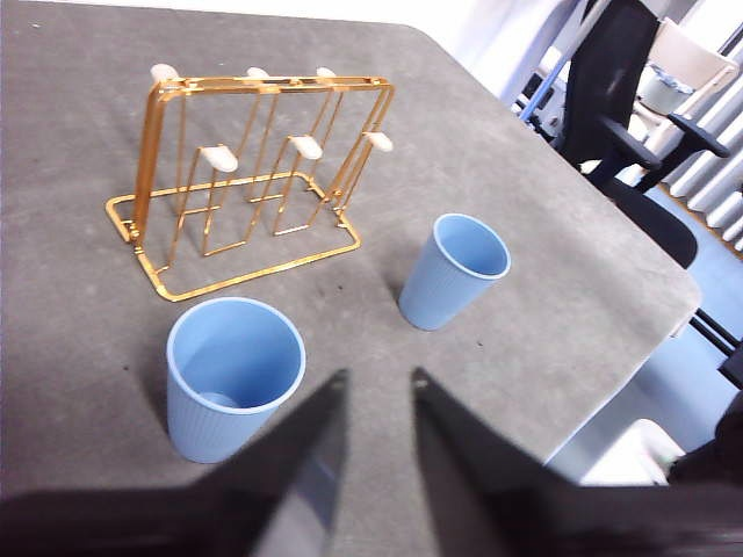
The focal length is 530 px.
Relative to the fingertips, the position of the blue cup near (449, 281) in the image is higher.
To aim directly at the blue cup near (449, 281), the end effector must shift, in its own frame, down.
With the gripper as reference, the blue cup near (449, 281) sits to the right.
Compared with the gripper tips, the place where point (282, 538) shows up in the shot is lower.
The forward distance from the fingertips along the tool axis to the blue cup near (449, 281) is 33.3 cm.
